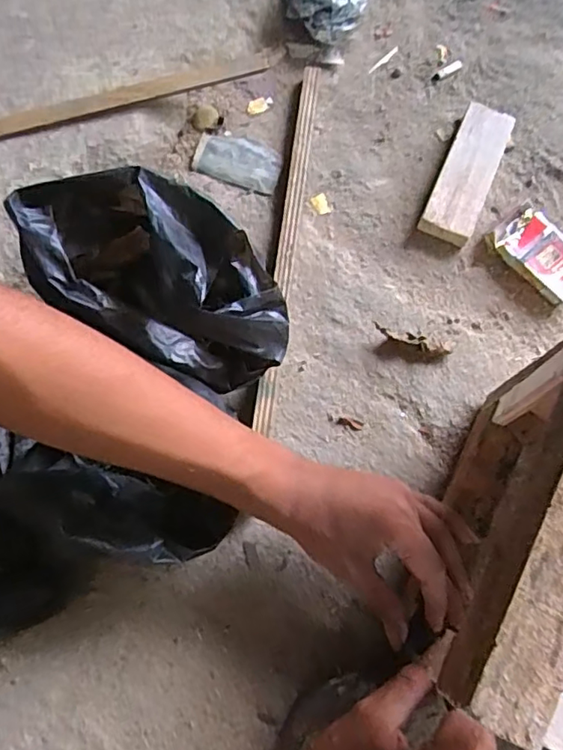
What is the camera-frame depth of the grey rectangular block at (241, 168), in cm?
56.1
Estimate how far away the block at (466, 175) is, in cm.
55.6
